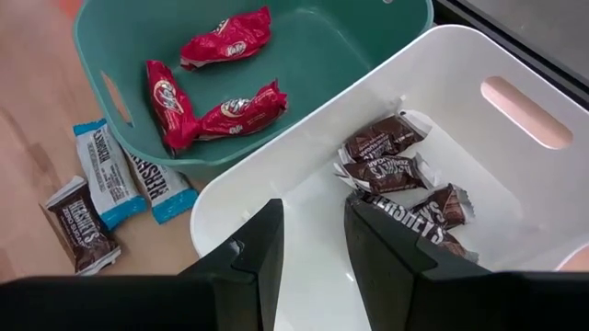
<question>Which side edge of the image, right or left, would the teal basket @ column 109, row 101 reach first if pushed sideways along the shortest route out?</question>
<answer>Left.</answer>
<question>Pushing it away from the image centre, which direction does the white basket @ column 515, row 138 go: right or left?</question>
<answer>Right.</answer>
